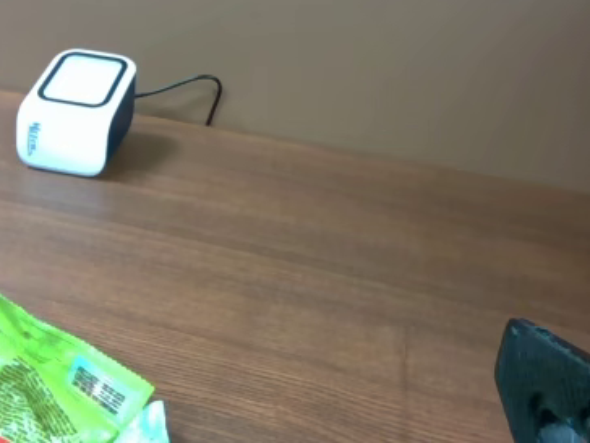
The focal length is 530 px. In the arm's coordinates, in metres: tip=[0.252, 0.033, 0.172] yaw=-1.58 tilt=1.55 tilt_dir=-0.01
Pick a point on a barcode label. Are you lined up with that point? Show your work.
Barcode label: at (93, 385)
Going straight down, the gripper lands: below the image
Offset right in the image ≈ -0.058 m
Offset up in the image ≈ 0.115 m
Image right, in the arm's axes = (cos(yaw), sin(yaw)) = (cos(-1.58), sin(-1.58)) = (-0.009, -1.000)
Image up, in the arm's axes = (-sin(yaw), cos(yaw)) = (1.000, -0.009)
Move = offset right · image right + offset up · image up = -0.058 · (-0.009, -1.000) + 0.115 · (1.000, -0.009) = (0.116, 0.057) m
Target = tip + move = (0.252, 0.033) + (0.116, 0.057) = (0.368, 0.090) m
Distance to move = √(0.116² + 0.057²) = 0.129 m
Lined up (within 0.02 m)? 0.129 ≥ 0.02, so no
